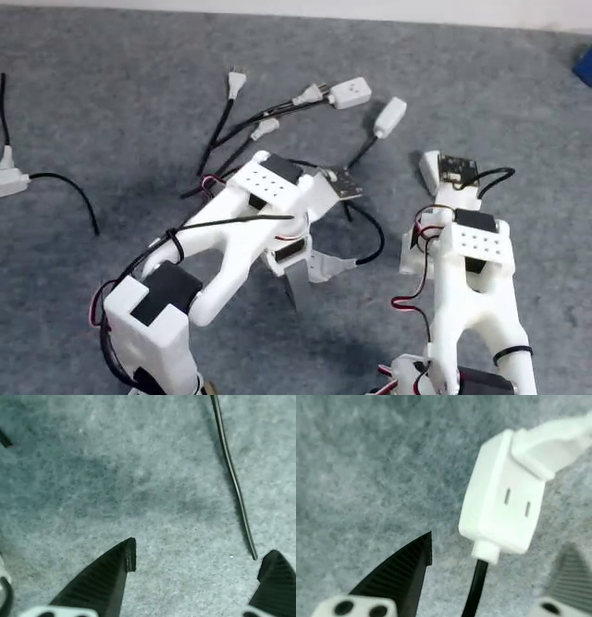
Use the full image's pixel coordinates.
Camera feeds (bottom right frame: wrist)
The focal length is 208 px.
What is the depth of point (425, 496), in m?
0.117
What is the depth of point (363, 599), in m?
0.074
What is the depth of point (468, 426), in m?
0.097
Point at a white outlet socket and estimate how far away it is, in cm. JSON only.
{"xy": [501, 506], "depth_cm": 8.7}
